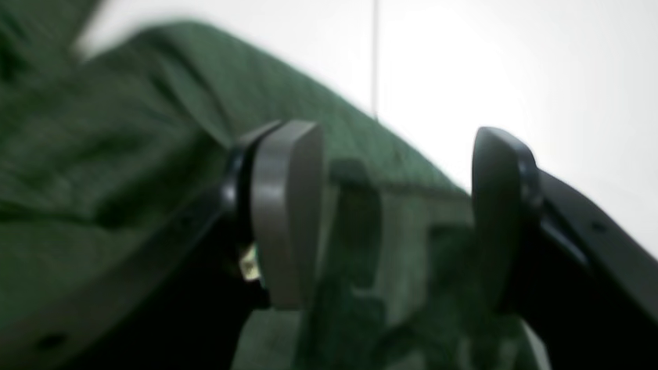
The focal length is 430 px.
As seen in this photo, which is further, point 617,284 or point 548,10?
point 548,10

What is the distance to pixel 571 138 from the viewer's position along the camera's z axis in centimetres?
14.1

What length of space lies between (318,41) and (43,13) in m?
0.11

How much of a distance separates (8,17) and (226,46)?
0.09m

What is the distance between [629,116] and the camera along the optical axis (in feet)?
0.44

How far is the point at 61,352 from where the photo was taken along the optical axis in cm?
5.6

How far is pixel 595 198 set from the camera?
0.457 ft

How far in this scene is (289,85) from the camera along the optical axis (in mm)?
165

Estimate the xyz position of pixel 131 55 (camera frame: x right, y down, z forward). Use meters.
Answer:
(-0.074, -0.049, 0.177)

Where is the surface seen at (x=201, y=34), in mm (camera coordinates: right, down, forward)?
(-48, -58, 175)

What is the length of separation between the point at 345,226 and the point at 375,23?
0.08 meters

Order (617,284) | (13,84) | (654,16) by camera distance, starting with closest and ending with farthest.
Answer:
1. (617,284)
2. (654,16)
3. (13,84)

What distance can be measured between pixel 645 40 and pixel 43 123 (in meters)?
0.22

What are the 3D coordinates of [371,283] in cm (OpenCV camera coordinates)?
(1.5, 3.4, 14.6)

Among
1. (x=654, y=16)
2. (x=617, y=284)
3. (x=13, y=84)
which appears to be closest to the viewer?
(x=617, y=284)

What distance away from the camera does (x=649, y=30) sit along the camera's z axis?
0.13 metres

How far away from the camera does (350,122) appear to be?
15.9 centimetres

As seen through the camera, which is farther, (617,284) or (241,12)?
(241,12)

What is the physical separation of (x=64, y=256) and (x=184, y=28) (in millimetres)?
99

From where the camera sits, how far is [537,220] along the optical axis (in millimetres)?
76

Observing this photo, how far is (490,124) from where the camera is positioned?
0.491 ft

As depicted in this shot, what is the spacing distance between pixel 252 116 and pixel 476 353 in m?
0.11

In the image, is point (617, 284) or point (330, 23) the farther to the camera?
point (330, 23)
